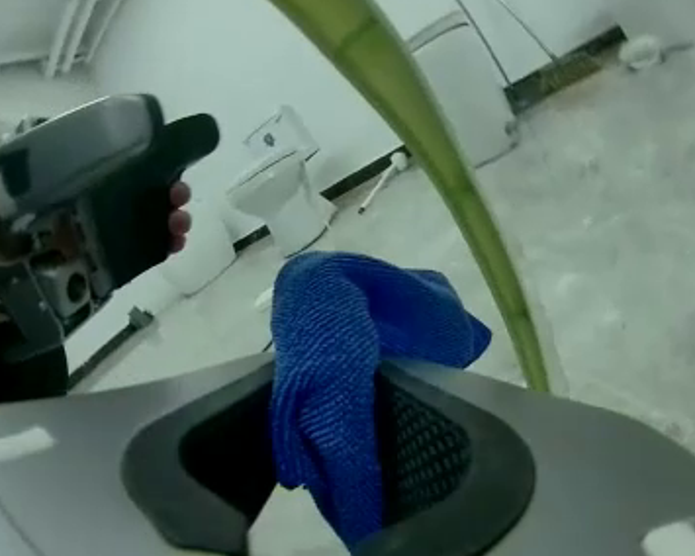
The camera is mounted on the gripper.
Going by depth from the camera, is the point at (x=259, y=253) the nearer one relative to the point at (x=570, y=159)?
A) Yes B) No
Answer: B
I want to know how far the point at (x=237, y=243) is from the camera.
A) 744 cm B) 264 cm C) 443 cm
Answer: B
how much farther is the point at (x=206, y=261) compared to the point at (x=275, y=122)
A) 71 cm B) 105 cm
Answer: A
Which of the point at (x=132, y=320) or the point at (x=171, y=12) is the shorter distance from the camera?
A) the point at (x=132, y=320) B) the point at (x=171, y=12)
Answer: B
